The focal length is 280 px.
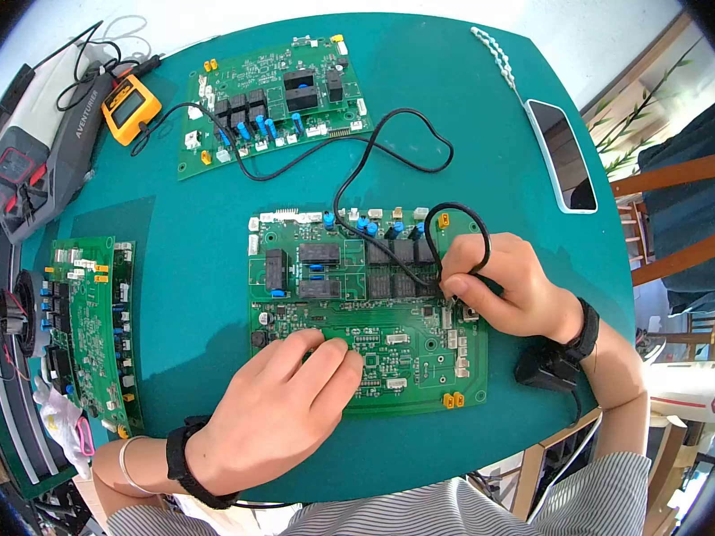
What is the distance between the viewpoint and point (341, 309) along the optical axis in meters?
0.217

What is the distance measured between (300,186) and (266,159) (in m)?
0.045

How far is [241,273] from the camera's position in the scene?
0.219 metres

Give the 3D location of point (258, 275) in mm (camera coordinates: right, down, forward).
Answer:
(-78, 6, 208)

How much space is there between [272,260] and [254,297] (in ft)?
0.135

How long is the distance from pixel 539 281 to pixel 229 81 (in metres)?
0.364

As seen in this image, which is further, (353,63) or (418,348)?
(353,63)

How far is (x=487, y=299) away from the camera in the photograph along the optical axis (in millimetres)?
165

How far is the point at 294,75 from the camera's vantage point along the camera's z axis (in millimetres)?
212

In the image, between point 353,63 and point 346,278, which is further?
point 353,63

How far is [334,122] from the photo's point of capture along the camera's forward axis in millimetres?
238

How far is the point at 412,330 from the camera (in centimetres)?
21.6

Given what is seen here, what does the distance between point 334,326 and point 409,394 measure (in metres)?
0.086

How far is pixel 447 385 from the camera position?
21.1 cm

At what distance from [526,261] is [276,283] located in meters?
0.171

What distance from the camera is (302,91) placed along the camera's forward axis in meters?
0.208

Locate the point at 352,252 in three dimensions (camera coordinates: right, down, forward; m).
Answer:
(-0.004, -0.012, 0.216)

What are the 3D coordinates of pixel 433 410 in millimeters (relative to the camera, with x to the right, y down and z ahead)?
(66, 123, 209)

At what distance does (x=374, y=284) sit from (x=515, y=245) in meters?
0.107

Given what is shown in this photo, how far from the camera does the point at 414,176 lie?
0.789 ft
